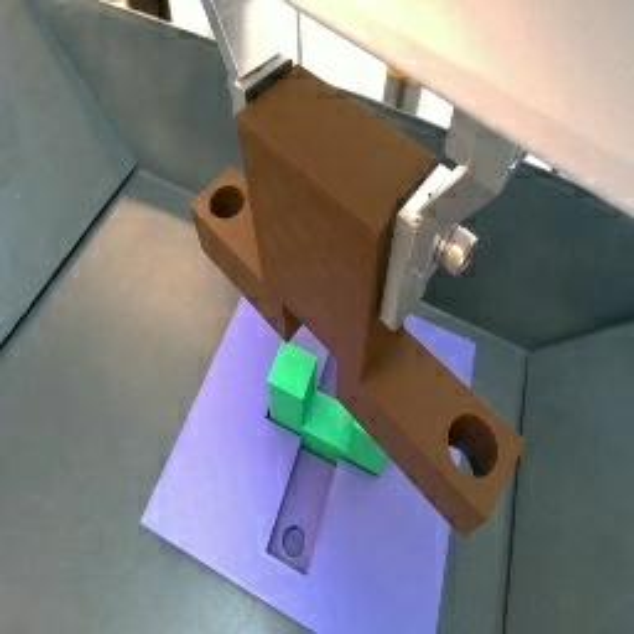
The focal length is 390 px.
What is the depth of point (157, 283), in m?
0.455
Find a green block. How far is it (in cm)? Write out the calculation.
Pixel: (290, 377)
Edge pixels: (269, 380), (311, 394)
Apparent size = sqrt((311 - 269)^2 + (394 - 380)^2) = 44 px
Real size: about 3.4 cm
Distance = focal length * real size / apparent size = 390 * 3.4 / 44 = 30.1 cm
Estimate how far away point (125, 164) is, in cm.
51.8
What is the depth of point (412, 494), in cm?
31.9
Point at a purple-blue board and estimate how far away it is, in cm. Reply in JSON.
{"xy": [377, 560], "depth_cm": 29.7}
